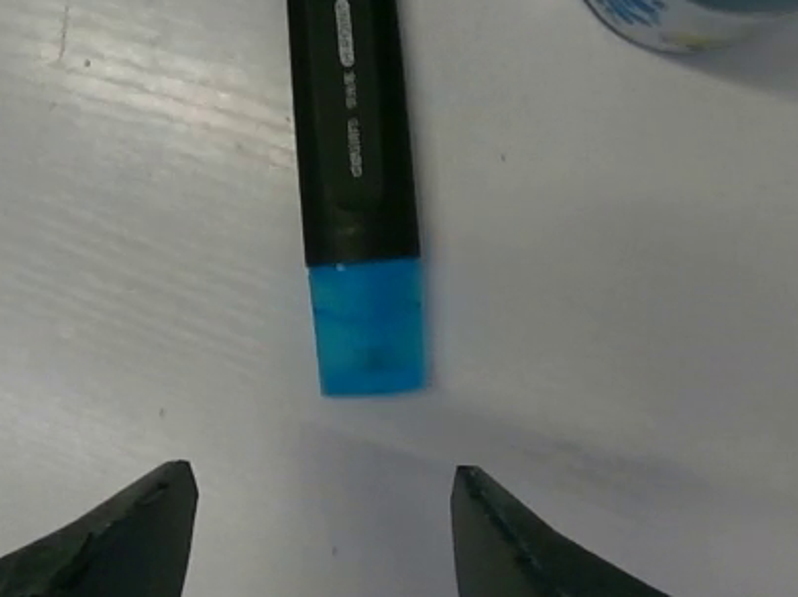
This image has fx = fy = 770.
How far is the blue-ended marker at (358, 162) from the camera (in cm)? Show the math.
Physical size ≈ 2.6 cm
Opposite edges: (299, 168), (410, 157)
Apparent size = √((410 − 299)² + (168 − 157)²) = 112 px
Depth = focal length × physical size ÷ apparent size = 770 × 2.6 ÷ 112 = 17.9 cm
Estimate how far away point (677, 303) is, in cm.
18.9
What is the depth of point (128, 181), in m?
0.193
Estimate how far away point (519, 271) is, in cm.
19.0
